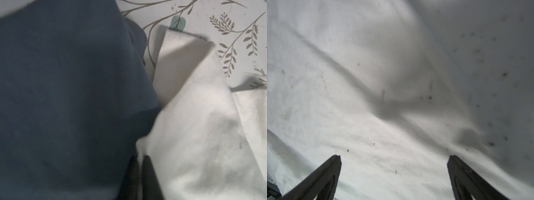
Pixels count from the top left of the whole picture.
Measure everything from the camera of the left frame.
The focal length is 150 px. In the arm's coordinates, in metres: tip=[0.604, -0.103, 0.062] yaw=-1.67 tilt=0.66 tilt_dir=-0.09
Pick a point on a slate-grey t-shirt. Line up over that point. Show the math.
Slate-grey t-shirt: at (31, 96)
Where the gripper would land: (138, 150)
Offset right in the picture ≈ -0.078 m
Offset up in the picture ≈ 0.043 m
Picture right, in the arm's axes = (cos(yaw), sin(yaw)) = (cos(-1.67), sin(-1.67)) = (-0.099, -0.995)
Picture up, in the arm's axes = (-sin(yaw), cos(yaw)) = (0.995, -0.099)
Move = offset right × picture right + offset up × picture up = -0.078 × (-0.099, -0.995) + 0.043 × (0.995, -0.099) = (0.051, 0.073) m
Target = tip + move = (0.604, -0.103) + (0.051, 0.073) = (0.655, -0.030) m
Distance to move = √(0.051² + 0.073²) = 0.089 m
Already lined up (within 0.02 m)? 0.089 ≥ 0.02, so no
